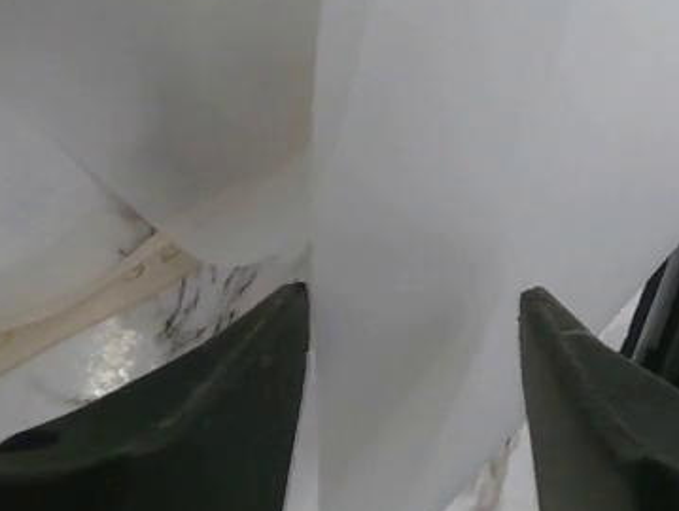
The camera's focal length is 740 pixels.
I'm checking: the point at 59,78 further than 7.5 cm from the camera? yes
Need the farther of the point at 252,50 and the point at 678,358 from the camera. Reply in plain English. The point at 678,358 is more distant.
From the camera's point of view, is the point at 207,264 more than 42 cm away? no
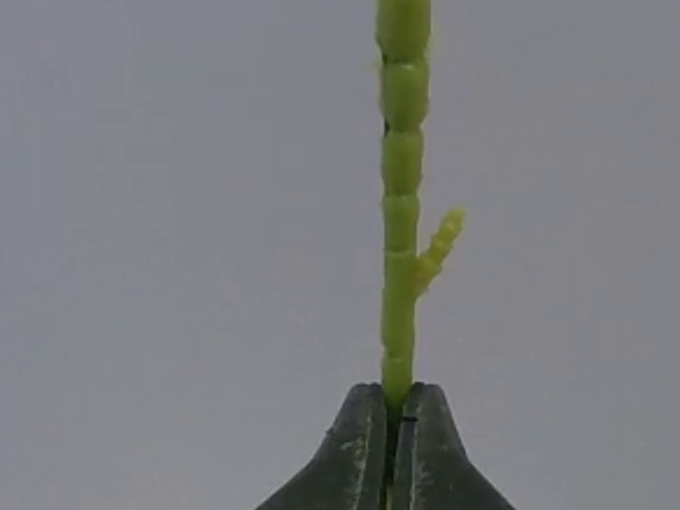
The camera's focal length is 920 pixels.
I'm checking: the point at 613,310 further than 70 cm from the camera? no
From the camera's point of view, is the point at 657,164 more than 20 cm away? yes
